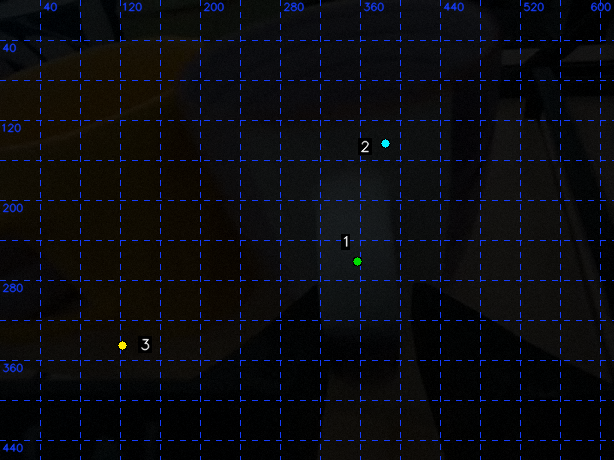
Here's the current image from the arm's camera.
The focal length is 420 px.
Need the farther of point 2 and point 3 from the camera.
point 3
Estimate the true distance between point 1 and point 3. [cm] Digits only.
13.9
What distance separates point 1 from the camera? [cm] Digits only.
8.0
